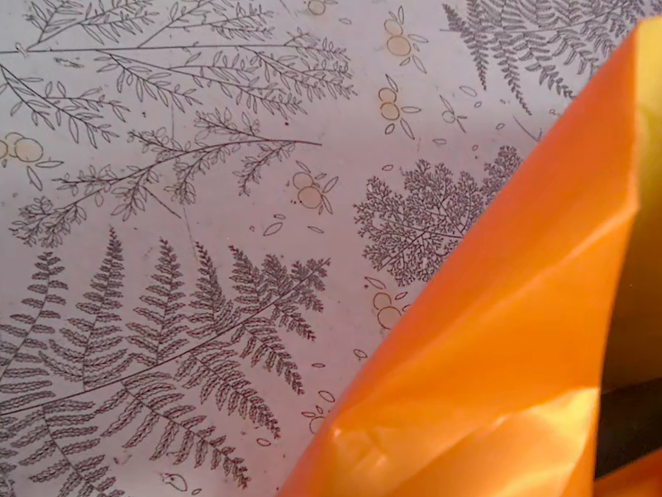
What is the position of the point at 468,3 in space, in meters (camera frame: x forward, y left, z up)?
(0.289, -0.072, 0.117)

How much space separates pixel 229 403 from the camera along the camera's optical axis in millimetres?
202

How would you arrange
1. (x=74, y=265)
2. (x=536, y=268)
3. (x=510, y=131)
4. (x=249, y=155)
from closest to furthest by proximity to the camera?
(x=536, y=268)
(x=74, y=265)
(x=249, y=155)
(x=510, y=131)

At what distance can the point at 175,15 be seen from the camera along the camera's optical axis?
0.246m

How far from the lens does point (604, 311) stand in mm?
77

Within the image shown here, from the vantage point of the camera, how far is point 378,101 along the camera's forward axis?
256mm

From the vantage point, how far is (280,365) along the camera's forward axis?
0.210 m

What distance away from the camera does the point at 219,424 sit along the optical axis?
0.199m

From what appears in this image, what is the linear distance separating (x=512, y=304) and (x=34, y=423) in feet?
0.557

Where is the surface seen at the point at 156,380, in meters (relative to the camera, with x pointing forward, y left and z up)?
(0.200, 0.059, -0.044)

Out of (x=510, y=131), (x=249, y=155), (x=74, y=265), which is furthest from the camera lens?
(x=510, y=131)

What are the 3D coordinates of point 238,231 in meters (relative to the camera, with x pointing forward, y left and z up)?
(0.223, 0.034, 0.005)

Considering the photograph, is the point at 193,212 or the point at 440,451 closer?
the point at 440,451

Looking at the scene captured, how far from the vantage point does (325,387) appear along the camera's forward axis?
211 millimetres

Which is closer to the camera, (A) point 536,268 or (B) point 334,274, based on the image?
(A) point 536,268

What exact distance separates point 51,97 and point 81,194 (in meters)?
0.037

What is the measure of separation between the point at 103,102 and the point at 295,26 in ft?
0.283

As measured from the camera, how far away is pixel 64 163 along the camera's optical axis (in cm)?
21.7

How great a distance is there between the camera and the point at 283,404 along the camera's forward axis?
20.6 cm

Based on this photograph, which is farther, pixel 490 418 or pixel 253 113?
pixel 253 113

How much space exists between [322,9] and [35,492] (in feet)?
0.691

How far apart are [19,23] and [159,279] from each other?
0.103m
